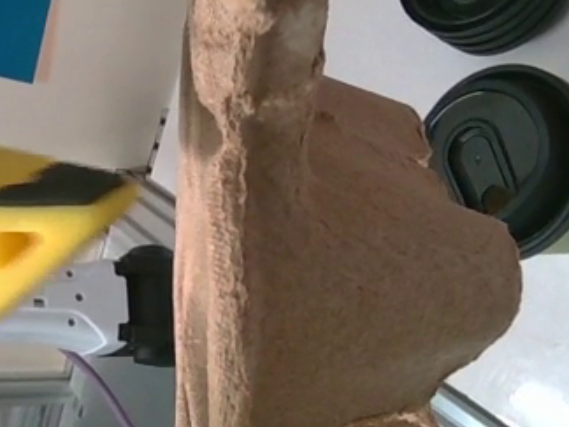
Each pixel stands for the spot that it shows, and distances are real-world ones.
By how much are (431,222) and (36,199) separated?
55 mm

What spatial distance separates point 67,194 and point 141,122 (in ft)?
2.490

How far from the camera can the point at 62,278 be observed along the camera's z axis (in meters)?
0.455

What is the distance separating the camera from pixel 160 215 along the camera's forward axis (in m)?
0.745

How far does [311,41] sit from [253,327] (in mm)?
30

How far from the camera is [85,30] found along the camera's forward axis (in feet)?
2.458

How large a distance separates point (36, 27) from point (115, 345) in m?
0.400

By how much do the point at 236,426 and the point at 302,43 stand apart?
0.131 ft

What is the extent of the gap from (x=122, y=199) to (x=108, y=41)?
0.724 metres

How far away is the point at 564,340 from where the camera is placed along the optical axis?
1.315 ft

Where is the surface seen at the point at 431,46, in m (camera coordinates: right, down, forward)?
(0.100, -0.114, 0.496)

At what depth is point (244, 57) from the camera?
2.69 inches

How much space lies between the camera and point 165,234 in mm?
730

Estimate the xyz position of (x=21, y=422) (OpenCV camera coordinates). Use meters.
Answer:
(-0.386, 0.307, 0.965)

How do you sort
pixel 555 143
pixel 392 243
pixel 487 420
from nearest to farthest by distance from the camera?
pixel 392 243, pixel 555 143, pixel 487 420

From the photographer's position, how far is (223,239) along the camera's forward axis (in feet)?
0.225

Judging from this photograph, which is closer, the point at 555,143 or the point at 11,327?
the point at 555,143

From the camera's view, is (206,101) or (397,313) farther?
(397,313)

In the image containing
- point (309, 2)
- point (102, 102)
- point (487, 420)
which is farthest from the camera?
point (102, 102)

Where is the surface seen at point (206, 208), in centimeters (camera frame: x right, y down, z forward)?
(-0.8, -0.1, 7.1)

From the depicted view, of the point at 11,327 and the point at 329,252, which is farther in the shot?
the point at 11,327

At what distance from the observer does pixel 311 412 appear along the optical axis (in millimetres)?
94

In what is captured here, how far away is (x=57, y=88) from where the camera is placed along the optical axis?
0.750 m
